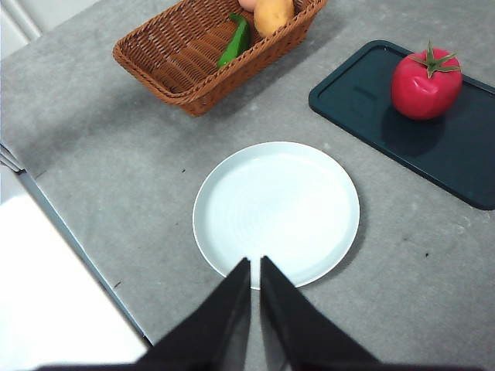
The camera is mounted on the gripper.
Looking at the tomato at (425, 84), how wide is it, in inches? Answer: 3.0 in
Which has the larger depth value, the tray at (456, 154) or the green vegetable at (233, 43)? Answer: the green vegetable
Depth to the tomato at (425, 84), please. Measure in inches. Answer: 15.2 in
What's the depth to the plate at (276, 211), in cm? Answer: 40.3 cm
